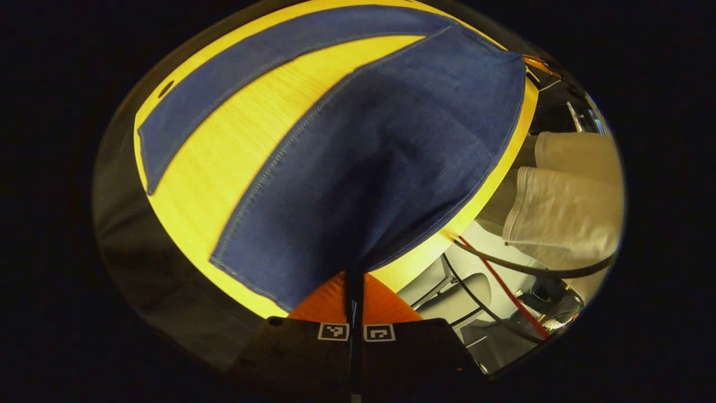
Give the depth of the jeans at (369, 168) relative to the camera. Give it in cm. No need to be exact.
18 centimeters.
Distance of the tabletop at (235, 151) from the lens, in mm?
158 millimeters.
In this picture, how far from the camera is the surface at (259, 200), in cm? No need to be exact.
17 centimeters.
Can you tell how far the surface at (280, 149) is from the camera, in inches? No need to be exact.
7 inches.
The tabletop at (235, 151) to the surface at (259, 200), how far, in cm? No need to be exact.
7 centimeters.
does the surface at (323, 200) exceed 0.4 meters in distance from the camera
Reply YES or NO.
NO.
